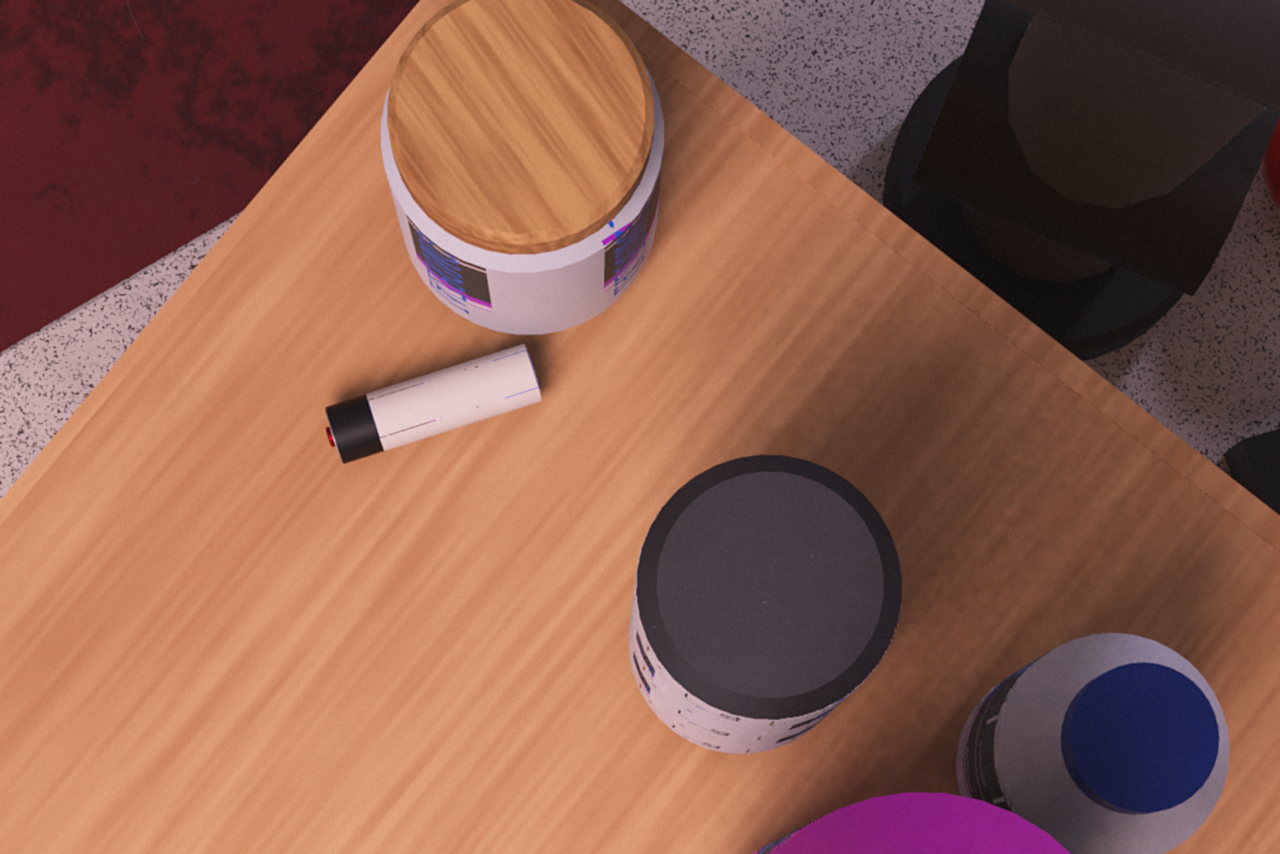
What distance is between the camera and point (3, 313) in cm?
207.4

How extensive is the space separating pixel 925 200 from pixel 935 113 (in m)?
0.034

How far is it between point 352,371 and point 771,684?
0.604ft

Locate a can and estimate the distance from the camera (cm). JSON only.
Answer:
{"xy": [761, 602], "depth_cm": 65.0}

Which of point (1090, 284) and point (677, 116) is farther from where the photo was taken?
point (1090, 284)

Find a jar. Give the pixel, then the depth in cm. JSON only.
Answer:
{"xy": [524, 161], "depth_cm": 69.6}

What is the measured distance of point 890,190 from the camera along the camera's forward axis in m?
1.234

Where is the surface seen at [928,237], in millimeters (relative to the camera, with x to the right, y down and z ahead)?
(108, -71, 1227)

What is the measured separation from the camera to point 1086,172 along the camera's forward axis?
3.348ft

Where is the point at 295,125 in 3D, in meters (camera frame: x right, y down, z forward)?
(-0.219, -0.192, 2.095)

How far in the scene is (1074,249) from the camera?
3.834 ft

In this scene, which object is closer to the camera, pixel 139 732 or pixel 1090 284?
pixel 139 732

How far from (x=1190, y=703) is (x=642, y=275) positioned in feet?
0.649

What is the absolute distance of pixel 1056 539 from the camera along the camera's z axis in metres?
0.788

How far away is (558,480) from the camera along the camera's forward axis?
0.788 meters

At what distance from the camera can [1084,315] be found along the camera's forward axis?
122.4 centimetres

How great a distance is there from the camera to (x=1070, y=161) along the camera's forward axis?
3.354ft

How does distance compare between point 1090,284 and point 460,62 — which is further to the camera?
point 1090,284

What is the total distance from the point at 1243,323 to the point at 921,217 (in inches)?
5.33
